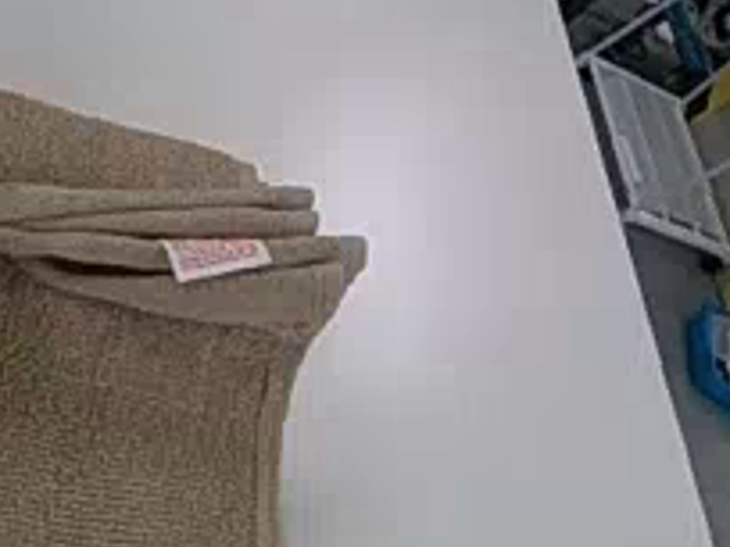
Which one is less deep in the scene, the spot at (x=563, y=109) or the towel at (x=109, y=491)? Checking the spot at (x=563, y=109) against the towel at (x=109, y=491), the one with less depth is the towel at (x=109, y=491).
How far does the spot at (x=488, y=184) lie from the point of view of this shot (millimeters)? The spot at (x=488, y=184) sits 438 mm from the camera.
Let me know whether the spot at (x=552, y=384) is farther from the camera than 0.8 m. No.
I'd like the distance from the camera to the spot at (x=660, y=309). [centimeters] In camera coordinates, the spot at (x=660, y=309) has a depth of 202 cm.
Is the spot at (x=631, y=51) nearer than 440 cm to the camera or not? Yes.
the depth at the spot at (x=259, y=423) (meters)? The z-distance from the camera to the spot at (x=259, y=423) is 0.27 m.
